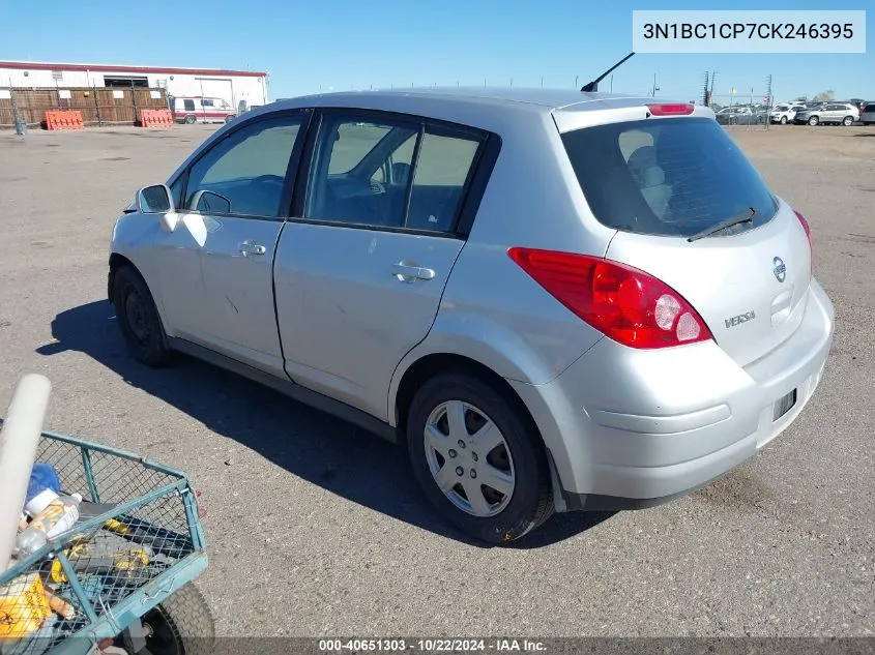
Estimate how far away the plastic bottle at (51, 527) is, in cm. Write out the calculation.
Edges: (16, 538), (82, 497)
Physical size ≈ 24.2 cm
Apparent size = √((82 - 16)² + (538 - 497)²) = 78 px
Focal length ≈ 730 px
Depth = focal length · physical size / apparent size = 730 · 24.2 / 78 = 226.5 cm
